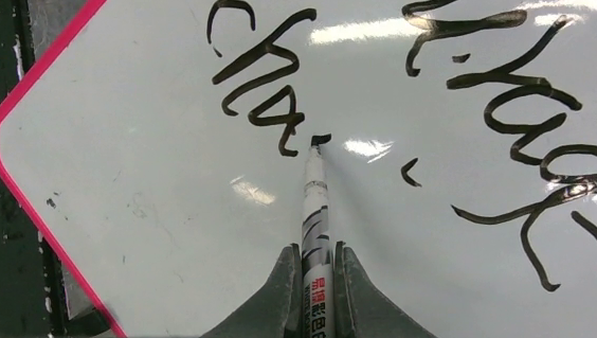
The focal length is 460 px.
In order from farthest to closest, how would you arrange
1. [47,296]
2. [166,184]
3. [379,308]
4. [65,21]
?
[65,21], [47,296], [166,184], [379,308]

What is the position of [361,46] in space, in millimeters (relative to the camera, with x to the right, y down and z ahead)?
(24, -46, 177)

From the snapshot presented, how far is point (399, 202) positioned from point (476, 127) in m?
0.042

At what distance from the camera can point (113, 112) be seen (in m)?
0.224

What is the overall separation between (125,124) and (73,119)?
31 mm

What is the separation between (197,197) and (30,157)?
0.101 m

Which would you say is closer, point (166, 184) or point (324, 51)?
point (324, 51)

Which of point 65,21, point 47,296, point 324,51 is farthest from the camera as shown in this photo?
point 65,21

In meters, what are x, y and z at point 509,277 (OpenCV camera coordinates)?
(0.084, 0.043, 0.174)

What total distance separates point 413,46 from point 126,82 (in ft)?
0.426

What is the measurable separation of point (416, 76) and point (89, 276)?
20.4cm

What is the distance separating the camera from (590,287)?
0.164 meters

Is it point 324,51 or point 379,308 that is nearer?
point 379,308

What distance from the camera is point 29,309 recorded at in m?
0.275

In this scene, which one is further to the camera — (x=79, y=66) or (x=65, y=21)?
(x=65, y=21)

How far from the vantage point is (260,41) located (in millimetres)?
191

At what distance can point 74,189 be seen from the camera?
0.245 m

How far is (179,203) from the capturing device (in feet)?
0.732

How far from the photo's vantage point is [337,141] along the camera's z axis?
188 mm

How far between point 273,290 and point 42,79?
19.1 centimetres

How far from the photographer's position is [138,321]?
251 mm

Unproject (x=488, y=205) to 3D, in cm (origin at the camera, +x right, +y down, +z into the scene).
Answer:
(7.4, 1.4, 17.2)

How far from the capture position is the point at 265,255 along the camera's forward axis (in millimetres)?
212
